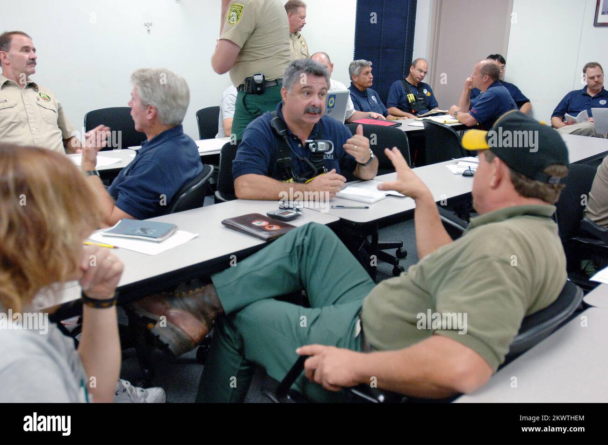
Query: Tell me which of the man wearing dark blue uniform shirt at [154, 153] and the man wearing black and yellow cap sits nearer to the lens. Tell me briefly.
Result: the man wearing black and yellow cap
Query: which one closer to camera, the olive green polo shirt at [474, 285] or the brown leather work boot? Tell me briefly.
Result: Looks like the olive green polo shirt.
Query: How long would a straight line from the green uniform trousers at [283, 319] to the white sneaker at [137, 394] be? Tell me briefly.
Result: 0.58 m or so.
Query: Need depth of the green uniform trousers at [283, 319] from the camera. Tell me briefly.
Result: About 1.97 m.
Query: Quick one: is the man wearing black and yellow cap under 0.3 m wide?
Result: Nope.
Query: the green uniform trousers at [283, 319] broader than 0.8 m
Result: Nope.
